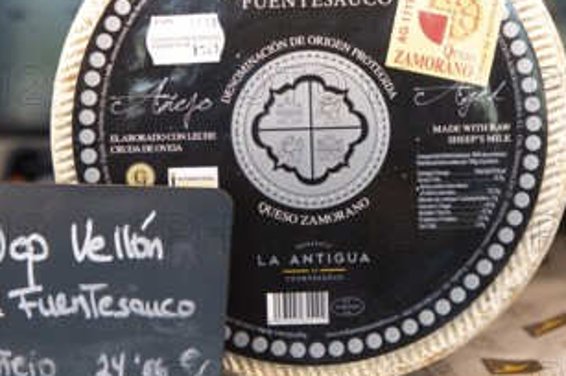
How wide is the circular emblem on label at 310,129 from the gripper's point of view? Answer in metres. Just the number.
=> 0.062
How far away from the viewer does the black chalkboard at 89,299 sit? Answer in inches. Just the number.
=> 27.1
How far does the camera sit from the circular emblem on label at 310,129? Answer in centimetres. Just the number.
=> 71.6
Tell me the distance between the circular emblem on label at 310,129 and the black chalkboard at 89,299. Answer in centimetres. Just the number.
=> 11.0
